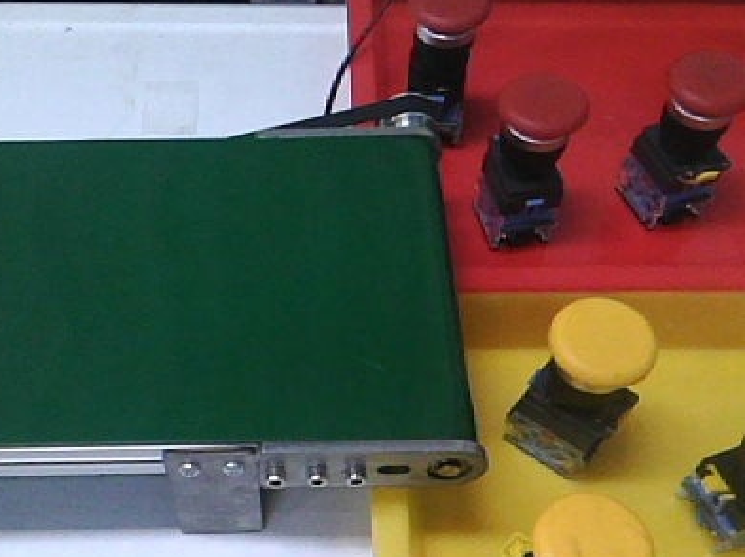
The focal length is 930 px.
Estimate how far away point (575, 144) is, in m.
0.492
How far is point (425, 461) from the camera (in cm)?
33.0
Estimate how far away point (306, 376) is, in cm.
34.1
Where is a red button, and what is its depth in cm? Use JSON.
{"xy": [715, 86], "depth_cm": 40.1}
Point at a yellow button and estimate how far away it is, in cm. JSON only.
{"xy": [592, 546], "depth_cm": 29.8}
